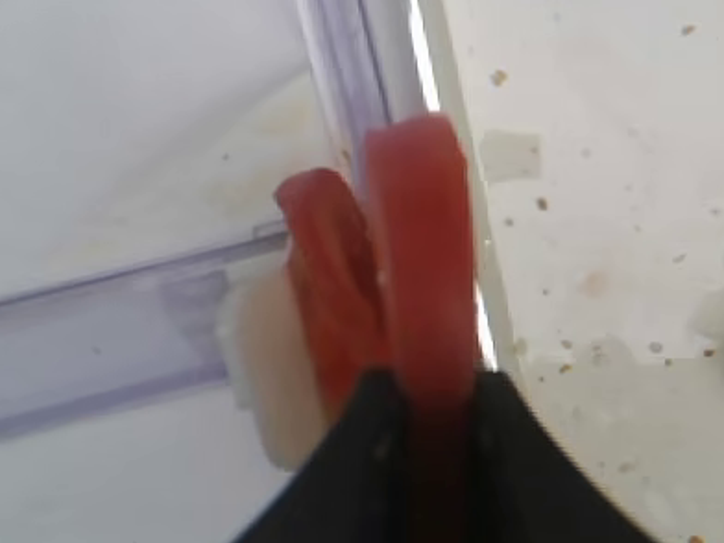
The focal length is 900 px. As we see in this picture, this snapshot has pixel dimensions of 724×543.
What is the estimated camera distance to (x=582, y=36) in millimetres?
209

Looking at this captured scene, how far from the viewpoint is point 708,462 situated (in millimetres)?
242

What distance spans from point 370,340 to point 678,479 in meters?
0.123

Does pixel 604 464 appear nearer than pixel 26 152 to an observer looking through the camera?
No

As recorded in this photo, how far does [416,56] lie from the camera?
0.690 ft

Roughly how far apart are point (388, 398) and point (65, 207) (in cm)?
13.7

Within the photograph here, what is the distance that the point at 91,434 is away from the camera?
9.33 inches

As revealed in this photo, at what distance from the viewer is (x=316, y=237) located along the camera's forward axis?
0.171 metres

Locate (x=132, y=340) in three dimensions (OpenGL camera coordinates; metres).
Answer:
(-0.056, -0.017, -0.230)

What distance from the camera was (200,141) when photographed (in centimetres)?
21.7

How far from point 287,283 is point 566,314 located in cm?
8.5

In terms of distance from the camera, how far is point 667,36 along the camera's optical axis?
0.687 feet

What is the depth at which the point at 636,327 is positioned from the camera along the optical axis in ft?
0.757

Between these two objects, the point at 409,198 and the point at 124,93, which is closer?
the point at 409,198

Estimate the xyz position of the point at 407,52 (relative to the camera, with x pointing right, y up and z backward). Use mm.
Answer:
(11, 52, -211)

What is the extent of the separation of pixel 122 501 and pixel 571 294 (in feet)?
0.416

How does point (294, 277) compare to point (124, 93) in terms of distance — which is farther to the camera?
point (124, 93)

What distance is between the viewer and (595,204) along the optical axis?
0.221m

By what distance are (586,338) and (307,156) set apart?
0.280 ft

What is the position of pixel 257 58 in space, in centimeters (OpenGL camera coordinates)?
(-2.4, 5.0, -21.1)

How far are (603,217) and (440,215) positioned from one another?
0.405 feet

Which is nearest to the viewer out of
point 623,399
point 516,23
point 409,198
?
point 409,198

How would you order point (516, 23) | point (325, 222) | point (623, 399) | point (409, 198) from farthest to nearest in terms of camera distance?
point (623, 399), point (516, 23), point (325, 222), point (409, 198)
